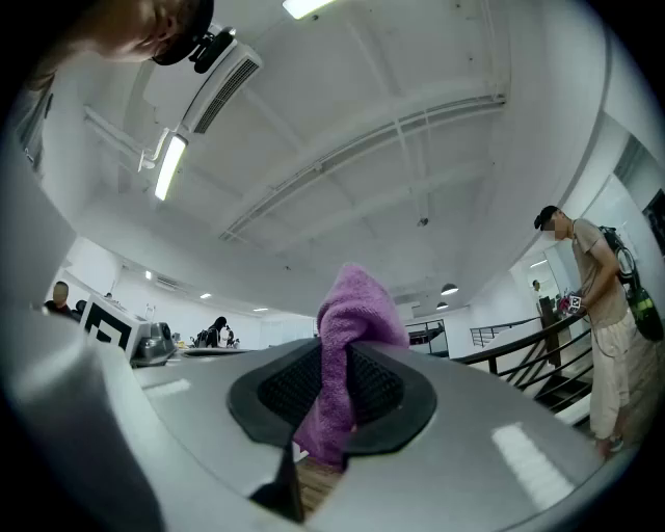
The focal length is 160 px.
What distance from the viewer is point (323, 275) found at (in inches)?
222.35

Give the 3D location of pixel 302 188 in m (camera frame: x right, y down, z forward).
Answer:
(-0.491, -1.038, 2.110)

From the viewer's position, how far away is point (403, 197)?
2.461m

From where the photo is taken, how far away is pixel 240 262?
3359 millimetres

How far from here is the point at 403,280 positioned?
19.258ft

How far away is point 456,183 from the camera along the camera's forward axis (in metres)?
2.099

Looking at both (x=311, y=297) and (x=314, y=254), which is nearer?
(x=314, y=254)

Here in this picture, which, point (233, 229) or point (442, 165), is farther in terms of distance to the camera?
point (233, 229)

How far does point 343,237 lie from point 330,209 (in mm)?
991

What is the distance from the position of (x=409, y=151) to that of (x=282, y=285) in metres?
4.208

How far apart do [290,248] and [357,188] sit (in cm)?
236.6

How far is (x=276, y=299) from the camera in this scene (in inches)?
160.22

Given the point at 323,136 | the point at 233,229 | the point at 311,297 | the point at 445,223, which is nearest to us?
the point at 323,136

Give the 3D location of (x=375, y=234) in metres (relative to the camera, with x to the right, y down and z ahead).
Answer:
(0.922, -0.627, 3.640)

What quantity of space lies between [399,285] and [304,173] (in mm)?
5788

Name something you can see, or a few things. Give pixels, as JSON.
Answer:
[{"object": "cloth", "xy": [351, 311]}]

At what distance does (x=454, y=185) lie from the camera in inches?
92.06

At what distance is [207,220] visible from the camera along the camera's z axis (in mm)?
2521
